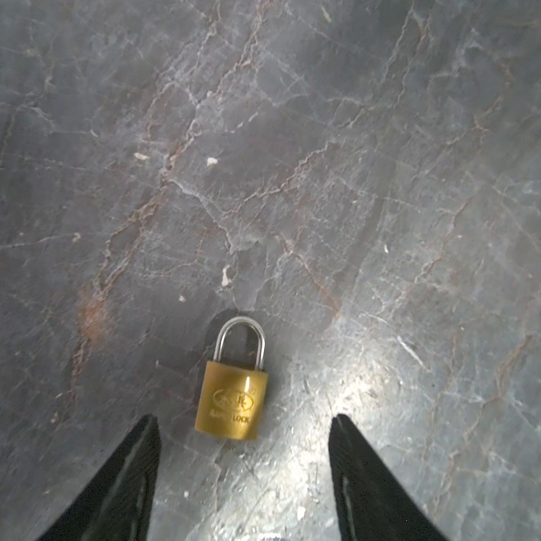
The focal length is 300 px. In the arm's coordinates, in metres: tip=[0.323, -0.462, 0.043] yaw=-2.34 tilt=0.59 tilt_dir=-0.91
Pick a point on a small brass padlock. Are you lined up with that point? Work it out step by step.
Small brass padlock: at (231, 398)
Going straight down, the gripper lands at: (235, 412)
Error right in the image: about -0.002 m
Error up in the image: about 0.005 m
Image right, in the arm's axes = (cos(yaw), sin(yaw)) = (cos(-2.34), sin(-2.34)) = (-0.696, -0.718)
Image up, in the arm's axes = (-sin(yaw), cos(yaw)) = (0.718, -0.696)
Move = error right * image right + error up * image up = -0.002 * (-0.696, -0.718) + 0.005 * (0.718, -0.696) = (0.005, -0.002) m
Goal = tip + move = (0.323, -0.462) + (0.005, -0.002) = (0.328, -0.464) m
Length of the move = sqrt(0.005^2 + (-0.002)^2) = 0.005 m
Lined up (within 0.02 m)? 0.005 < 0.02, so yes
